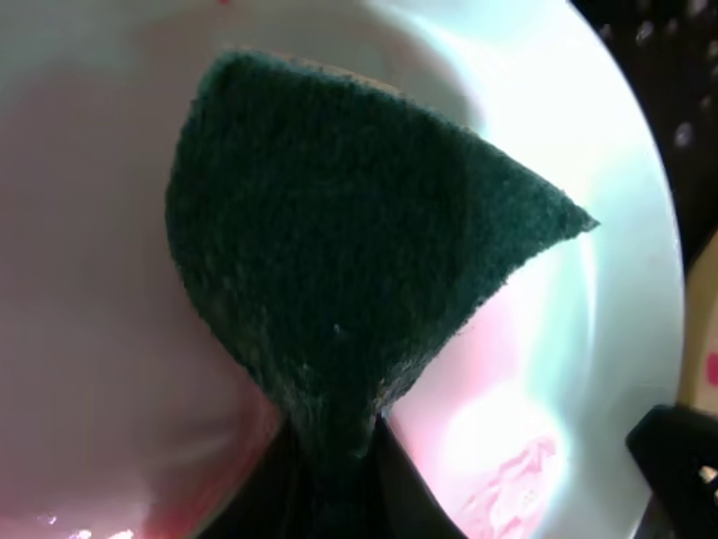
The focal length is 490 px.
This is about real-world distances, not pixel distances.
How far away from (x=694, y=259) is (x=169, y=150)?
148 millimetres

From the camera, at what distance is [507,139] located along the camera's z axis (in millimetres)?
118

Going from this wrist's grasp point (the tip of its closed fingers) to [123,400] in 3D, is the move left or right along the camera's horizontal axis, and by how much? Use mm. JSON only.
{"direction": "left", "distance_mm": 41}

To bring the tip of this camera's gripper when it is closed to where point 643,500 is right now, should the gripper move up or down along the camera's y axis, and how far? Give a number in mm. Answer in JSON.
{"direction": "down", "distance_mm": 26}

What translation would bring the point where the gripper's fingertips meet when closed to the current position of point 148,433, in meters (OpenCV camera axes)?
(-0.036, -0.001, 0.000)

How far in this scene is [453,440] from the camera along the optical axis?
12.4 cm

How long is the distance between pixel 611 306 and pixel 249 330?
0.320ft

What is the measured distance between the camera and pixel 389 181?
0.255 feet

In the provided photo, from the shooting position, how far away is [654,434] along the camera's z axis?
123 millimetres

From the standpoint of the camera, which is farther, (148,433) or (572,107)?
(572,107)

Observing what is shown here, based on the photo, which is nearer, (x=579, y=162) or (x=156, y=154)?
(x=156, y=154)

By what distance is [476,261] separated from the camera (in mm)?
82

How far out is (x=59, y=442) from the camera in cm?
8.9

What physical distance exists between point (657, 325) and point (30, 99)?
0.149m

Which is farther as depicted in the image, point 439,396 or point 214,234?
point 439,396

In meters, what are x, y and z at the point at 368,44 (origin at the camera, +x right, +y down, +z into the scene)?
(0.002, -0.047, 0.102)

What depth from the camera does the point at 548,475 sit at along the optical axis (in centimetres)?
13.1

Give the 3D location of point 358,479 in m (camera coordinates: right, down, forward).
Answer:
(0.000, 0.034, 0.078)

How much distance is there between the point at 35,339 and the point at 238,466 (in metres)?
0.048

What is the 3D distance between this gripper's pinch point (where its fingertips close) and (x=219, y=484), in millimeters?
28

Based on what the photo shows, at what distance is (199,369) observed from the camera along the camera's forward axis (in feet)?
0.322

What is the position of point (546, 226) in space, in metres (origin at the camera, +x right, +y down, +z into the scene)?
(0.033, -0.007, 0.086)

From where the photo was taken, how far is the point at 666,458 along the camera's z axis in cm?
12.0

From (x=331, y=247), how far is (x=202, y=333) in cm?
3.8
